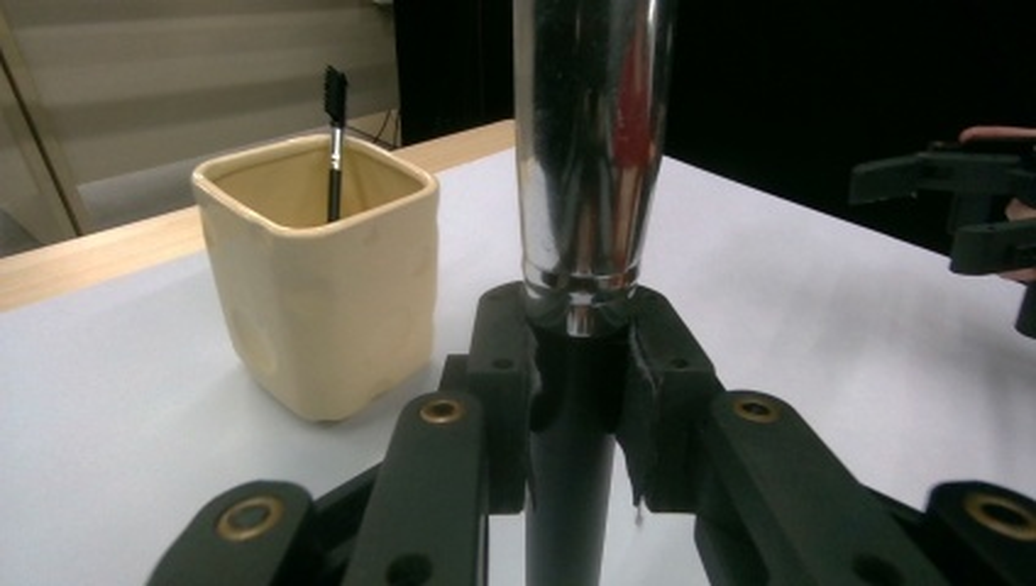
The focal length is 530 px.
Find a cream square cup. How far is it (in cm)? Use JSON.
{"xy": [326, 286], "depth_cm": 19.9}
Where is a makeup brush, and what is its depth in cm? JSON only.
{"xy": [335, 81], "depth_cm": 24.8}
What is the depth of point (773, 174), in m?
0.945
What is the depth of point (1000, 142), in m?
0.311
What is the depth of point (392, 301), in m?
0.232
